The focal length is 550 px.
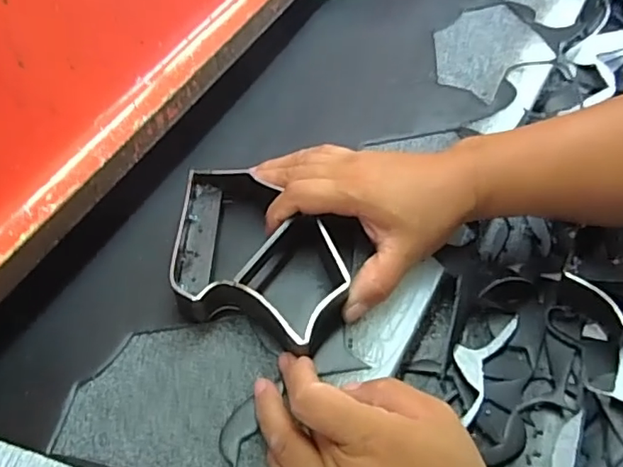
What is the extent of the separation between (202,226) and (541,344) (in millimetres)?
244

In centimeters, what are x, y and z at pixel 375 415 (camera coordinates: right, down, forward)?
(3.1, 9.0, 27.5)

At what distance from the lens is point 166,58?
408mm

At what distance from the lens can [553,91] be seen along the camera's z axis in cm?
54.3

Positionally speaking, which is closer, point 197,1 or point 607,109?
point 607,109

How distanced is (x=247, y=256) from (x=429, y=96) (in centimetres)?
23.0

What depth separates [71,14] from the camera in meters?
0.322

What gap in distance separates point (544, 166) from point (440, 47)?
22.3 cm

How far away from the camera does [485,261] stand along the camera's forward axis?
0.441 metres

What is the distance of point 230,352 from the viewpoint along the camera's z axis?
351 mm

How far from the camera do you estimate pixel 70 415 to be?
0.322m

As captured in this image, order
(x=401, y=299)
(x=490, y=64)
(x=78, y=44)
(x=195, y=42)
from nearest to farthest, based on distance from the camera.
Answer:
(x=78, y=44)
(x=401, y=299)
(x=195, y=42)
(x=490, y=64)

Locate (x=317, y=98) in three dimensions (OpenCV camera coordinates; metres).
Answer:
(0.004, -0.118, 0.490)

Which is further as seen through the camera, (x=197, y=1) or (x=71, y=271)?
(x=197, y=1)

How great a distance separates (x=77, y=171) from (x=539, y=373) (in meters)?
0.329

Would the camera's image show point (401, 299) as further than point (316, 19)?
No

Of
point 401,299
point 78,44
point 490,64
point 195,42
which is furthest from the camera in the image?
point 490,64

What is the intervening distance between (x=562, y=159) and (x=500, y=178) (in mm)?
37

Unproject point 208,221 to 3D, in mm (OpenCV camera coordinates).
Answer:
(-74, -8, 390)

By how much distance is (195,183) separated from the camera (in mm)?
404

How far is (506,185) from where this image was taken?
36.8 cm

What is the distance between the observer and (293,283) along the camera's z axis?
378 millimetres

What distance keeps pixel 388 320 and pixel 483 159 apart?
12.1 centimetres
